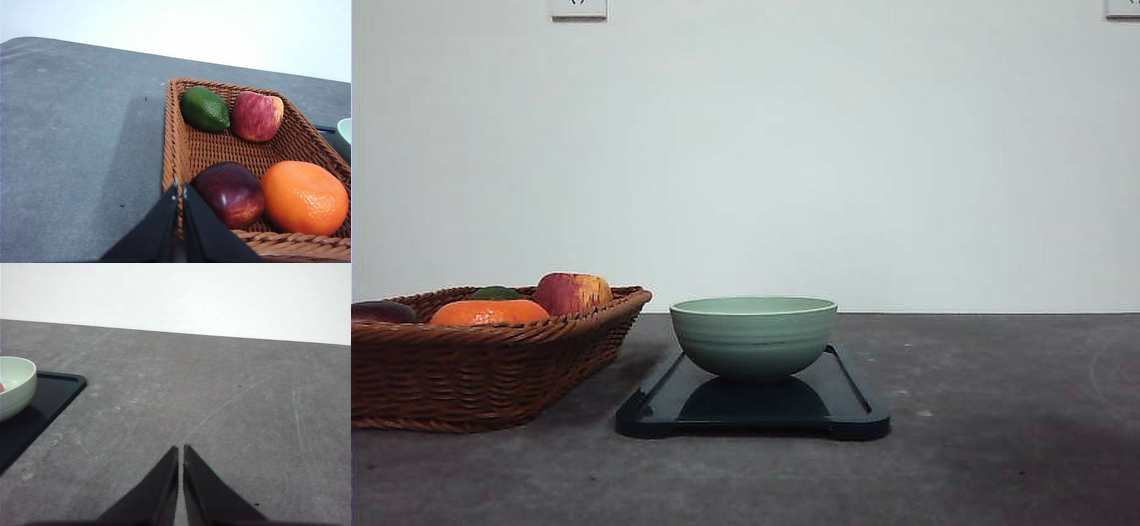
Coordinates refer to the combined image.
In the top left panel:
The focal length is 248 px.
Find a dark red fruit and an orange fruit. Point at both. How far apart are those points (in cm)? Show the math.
Dark red fruit: pixel (230, 193), depth: about 20.0 cm
Orange fruit: pixel (303, 196), depth: about 21.1 cm
Difference across the image: about 6.3 cm
Depth difference = 21.1 - 20.0 = 1.1 cm
Straight-line distance = sqrt(difference across the image^2 + depth difference^2) = sqrt(6.3^2 + 1.1^2) = 6.4 cm
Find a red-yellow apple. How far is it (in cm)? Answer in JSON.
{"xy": [257, 115], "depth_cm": 33.4}
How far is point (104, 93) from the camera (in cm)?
45.6
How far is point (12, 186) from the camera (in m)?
0.252
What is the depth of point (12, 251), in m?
0.199
